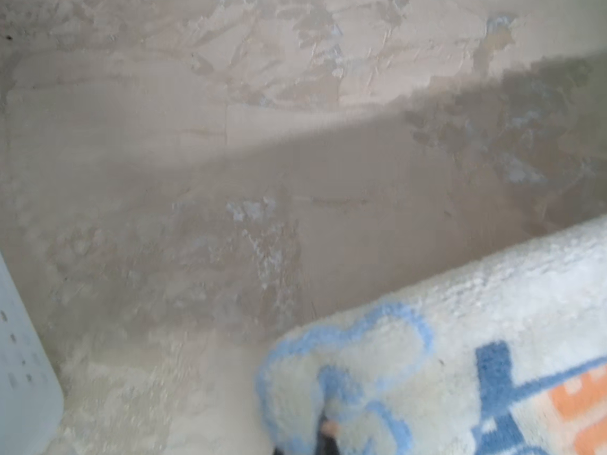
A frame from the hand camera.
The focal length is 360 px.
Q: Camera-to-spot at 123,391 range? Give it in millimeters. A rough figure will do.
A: 194
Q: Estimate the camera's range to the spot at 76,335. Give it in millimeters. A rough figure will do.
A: 200
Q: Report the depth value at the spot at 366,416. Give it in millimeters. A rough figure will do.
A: 99
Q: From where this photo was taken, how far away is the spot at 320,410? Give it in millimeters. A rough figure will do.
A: 92
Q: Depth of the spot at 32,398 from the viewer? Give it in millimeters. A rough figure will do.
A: 159
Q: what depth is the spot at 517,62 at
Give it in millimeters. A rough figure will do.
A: 225
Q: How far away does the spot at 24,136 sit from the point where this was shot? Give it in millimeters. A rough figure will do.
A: 224
